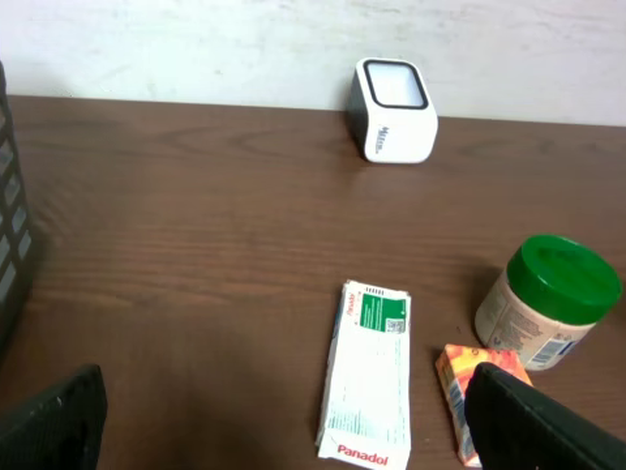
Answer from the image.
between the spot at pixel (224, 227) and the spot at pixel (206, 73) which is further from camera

spot at pixel (206, 73)

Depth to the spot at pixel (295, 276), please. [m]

0.368

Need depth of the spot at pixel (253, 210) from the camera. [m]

0.426

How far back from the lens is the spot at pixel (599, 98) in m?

0.699

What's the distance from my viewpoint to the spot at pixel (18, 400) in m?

0.251

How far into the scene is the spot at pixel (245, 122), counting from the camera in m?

0.564

